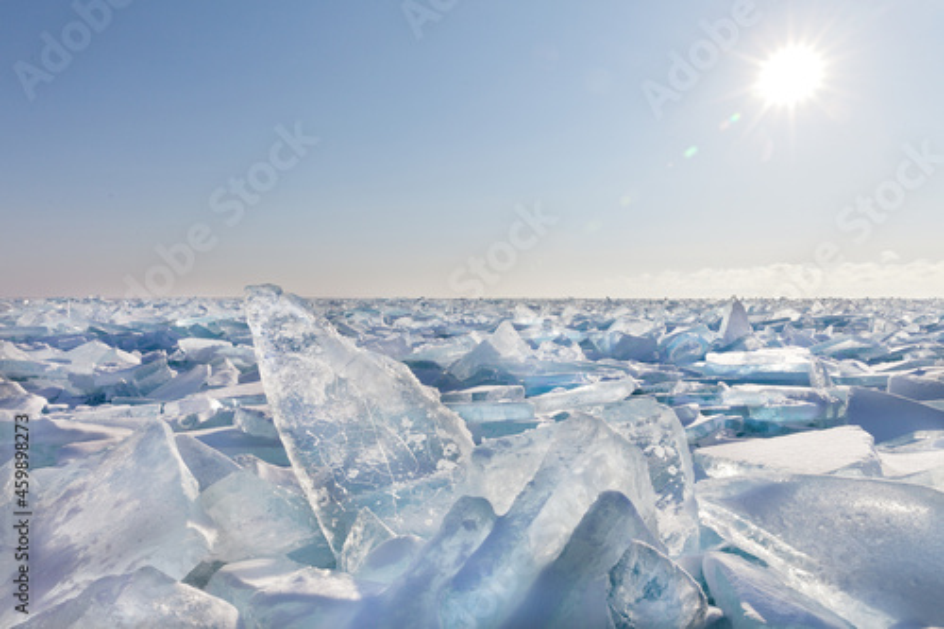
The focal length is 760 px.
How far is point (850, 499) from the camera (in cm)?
186.8
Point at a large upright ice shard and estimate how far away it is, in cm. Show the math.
Pixel: (352, 420)
Edges: (248, 289), (433, 524)
Apparent span = sqrt((433 - 248)^2 + (524 - 289)^2) = 299 px
True span ≈ 88.0 cm
Distance = focal length * true span / apparent span = 760 * 88.0 / 299 = 223.7 cm
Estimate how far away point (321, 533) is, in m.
2.08
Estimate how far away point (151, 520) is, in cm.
187.4
